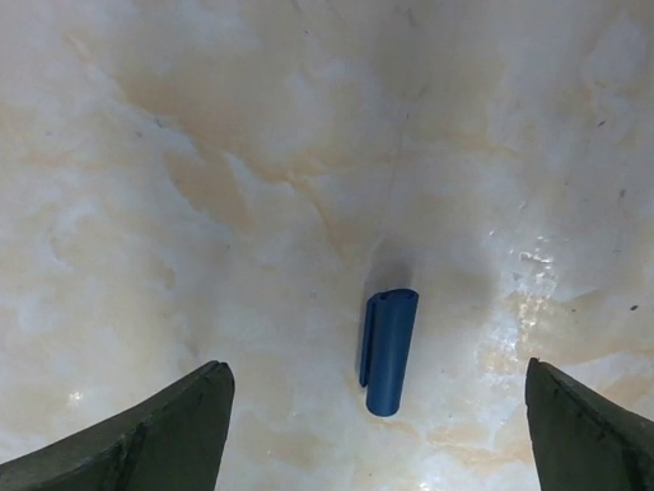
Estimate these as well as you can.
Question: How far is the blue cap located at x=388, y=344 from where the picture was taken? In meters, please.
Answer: 0.164

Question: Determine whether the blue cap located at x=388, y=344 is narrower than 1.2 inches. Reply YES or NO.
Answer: YES

